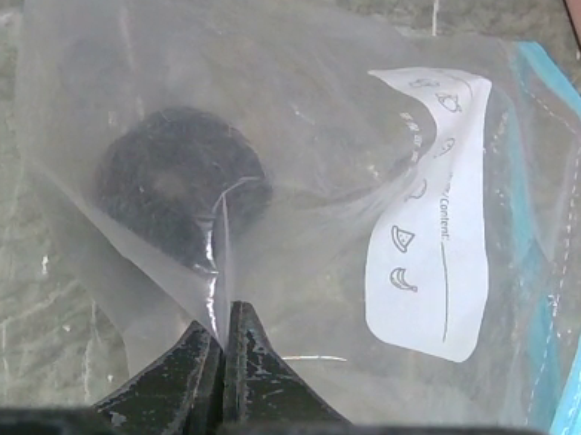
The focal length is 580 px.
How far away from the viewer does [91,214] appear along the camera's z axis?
8.65 inches

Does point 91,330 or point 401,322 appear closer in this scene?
point 91,330

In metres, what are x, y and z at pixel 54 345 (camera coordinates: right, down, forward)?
(-0.088, 0.047, 0.209)

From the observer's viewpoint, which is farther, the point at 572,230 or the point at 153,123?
the point at 572,230

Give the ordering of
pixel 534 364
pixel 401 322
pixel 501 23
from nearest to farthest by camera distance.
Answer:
1. pixel 401 322
2. pixel 534 364
3. pixel 501 23

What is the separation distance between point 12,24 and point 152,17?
0.189 ft

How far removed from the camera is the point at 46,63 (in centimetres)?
22.9

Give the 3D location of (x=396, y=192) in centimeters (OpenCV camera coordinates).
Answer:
(5.2, -1.2, 29.2)

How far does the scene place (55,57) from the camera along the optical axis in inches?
9.03

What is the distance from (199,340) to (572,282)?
0.292 meters

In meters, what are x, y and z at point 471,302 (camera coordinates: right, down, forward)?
(0.093, 0.044, 0.303)

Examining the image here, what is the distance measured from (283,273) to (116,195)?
7.8 centimetres

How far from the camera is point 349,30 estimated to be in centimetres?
31.4

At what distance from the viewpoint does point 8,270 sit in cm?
20.7

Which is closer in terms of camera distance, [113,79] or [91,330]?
[91,330]

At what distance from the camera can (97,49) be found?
0.778 ft

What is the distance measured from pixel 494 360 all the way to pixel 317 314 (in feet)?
0.354

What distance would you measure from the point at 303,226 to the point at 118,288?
8.7cm

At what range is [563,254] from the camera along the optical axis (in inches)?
13.55

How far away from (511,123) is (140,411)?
1.026 ft

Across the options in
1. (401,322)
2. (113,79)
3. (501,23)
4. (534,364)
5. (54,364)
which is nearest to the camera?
(54,364)

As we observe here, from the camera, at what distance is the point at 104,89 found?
0.771 feet

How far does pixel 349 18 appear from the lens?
317 mm
